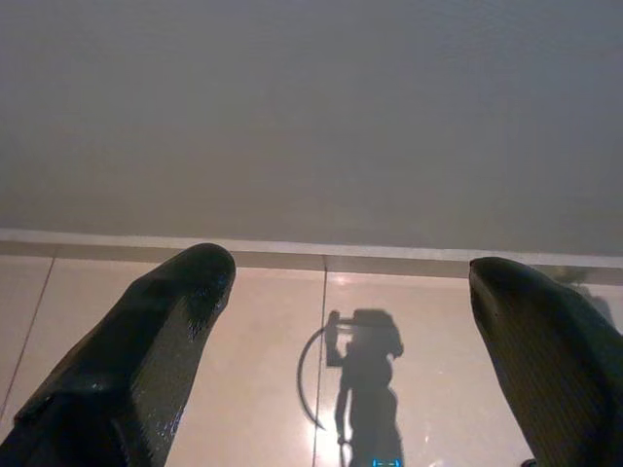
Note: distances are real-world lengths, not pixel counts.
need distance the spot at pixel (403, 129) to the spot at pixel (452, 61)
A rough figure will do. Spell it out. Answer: eight centimetres
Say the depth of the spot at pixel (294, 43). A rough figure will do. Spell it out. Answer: twenty-six centimetres
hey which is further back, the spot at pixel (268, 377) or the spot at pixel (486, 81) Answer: the spot at pixel (268, 377)
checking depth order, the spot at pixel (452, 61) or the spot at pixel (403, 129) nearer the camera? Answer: the spot at pixel (452, 61)
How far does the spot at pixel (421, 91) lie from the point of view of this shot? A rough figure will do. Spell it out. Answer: thirty centimetres
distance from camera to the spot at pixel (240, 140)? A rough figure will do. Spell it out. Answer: thirty-eight centimetres
